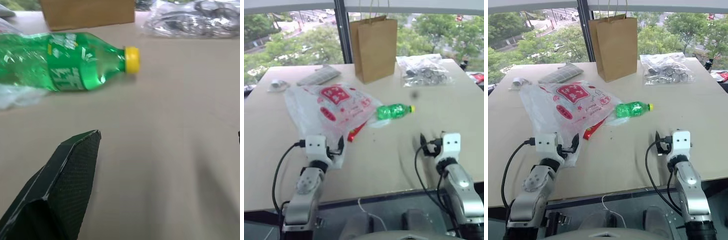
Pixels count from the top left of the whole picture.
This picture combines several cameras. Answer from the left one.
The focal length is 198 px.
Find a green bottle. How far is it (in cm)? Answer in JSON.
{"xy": [61, 60], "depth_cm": 18.3}
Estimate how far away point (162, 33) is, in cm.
37.2
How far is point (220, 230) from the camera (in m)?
0.102
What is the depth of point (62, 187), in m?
0.063
